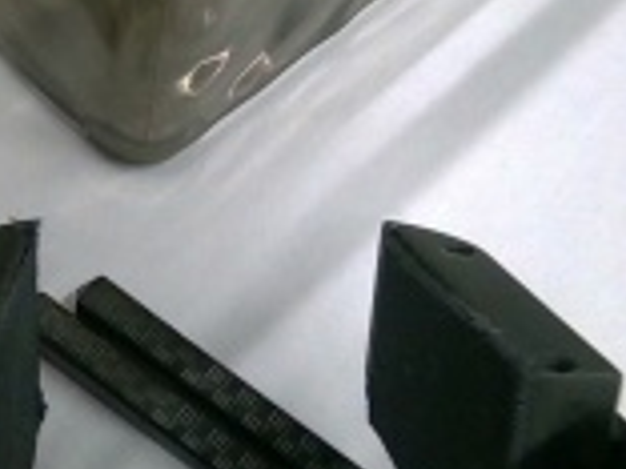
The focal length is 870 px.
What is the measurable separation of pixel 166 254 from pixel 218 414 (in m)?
0.027

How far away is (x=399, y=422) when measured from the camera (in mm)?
87

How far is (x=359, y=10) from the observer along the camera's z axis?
161 mm

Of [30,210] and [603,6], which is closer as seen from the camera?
[30,210]

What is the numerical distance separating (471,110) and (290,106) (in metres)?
0.032

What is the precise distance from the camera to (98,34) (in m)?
0.114

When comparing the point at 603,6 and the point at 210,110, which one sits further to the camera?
the point at 603,6

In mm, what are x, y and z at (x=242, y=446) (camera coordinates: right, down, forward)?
(-10, 28, 117)

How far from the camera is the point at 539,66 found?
0.167 m

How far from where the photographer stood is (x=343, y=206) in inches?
5.59

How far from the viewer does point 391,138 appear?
0.151 m

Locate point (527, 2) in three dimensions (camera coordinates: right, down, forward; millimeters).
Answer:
(39, -44, 174)

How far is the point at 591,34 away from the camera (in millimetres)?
174

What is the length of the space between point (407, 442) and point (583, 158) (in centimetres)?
8.7

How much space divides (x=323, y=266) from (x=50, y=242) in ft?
0.137

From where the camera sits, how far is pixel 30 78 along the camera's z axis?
0.448ft

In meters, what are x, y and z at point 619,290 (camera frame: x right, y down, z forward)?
(0.046, 0.009, 0.147)

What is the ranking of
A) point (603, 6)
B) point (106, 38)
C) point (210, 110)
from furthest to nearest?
point (603, 6) > point (210, 110) > point (106, 38)

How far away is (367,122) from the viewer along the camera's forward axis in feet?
0.498

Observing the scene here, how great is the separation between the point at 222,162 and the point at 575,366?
0.080 metres

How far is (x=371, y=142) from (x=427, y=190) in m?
0.012

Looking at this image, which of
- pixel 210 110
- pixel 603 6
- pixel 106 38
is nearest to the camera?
pixel 106 38
